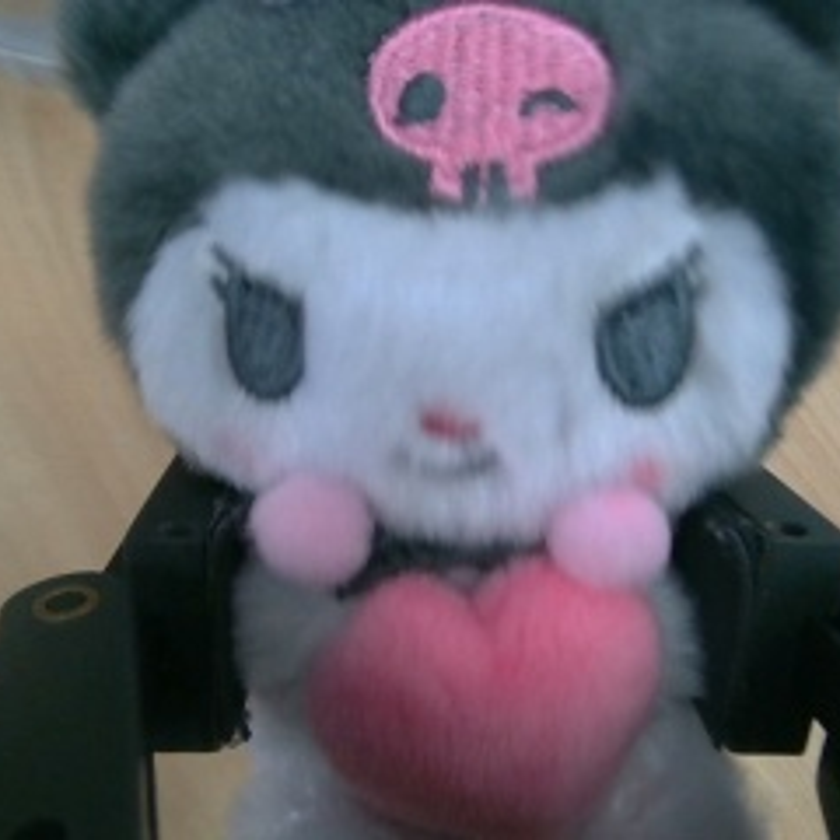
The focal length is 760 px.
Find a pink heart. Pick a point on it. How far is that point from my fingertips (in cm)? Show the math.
Where the fingertips would meet: at (440, 463), depth: about 11.2 cm
Pink heart: at (481, 691), depth: about 6.8 cm
Forward = object depth - fingertip depth = 6.8 - 11.2 = -4.4 cm
Right of the fingertips: about 0.0 cm
Down from the fingertips: about 1.8 cm
Distance = sqrt(forward^2 + right^2 + down^2) = sqrt((-4.4)^2 + 0.0^2 + 1.8^2) = 4.8 cm
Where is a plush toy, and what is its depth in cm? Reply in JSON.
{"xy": [481, 218], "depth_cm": 6.7}
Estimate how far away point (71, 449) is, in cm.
23.3
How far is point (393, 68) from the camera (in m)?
0.067
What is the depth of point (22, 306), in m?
0.233
